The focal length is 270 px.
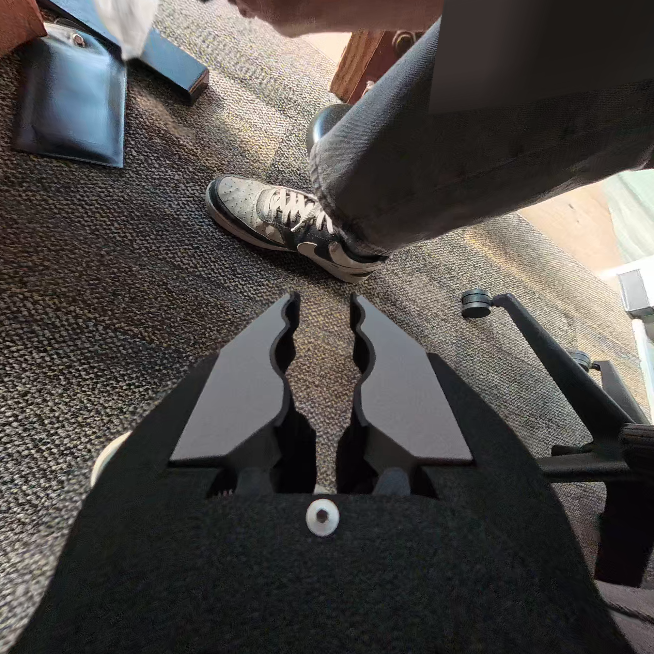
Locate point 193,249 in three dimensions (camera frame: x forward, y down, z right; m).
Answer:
(0.407, -0.115, -0.198)

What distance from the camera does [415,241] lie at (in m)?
0.386

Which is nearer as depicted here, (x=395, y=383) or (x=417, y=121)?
(x=395, y=383)

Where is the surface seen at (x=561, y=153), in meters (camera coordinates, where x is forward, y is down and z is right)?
(0.244, -0.155, 0.209)

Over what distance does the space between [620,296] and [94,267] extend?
5.311 ft

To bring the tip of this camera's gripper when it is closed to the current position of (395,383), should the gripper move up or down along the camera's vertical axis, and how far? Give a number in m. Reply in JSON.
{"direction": "down", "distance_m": 0.032}

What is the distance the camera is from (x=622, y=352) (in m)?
0.954

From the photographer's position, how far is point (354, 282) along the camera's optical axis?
511mm

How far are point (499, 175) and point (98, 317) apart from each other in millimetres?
475

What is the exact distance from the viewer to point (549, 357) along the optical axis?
52.4 centimetres

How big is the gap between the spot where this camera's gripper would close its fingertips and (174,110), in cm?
51.8

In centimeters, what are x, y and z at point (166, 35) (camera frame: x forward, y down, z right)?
(47.9, -50.9, -28.0)

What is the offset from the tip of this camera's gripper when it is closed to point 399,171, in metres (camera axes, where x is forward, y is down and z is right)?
(0.154, -0.160, 0.081)

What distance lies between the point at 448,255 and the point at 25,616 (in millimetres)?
830

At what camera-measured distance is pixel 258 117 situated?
52.1 cm

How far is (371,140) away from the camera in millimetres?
304

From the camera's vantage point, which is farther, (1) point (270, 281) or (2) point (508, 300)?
(2) point (508, 300)

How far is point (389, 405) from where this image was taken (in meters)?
0.077

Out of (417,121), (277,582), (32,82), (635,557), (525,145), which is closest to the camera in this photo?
(277,582)

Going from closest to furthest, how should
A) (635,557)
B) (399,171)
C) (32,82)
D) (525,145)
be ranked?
1. (525,145)
2. (399,171)
3. (32,82)
4. (635,557)

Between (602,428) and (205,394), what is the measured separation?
2.057 feet

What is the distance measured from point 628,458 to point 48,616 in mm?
543

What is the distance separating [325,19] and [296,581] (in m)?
0.513

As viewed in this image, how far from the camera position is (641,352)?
1.020 meters

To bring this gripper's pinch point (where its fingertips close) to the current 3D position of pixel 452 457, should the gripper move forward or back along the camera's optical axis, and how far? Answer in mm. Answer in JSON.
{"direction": "back", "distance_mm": 89}

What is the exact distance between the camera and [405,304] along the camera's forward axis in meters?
0.567

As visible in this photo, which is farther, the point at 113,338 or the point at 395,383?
the point at 113,338
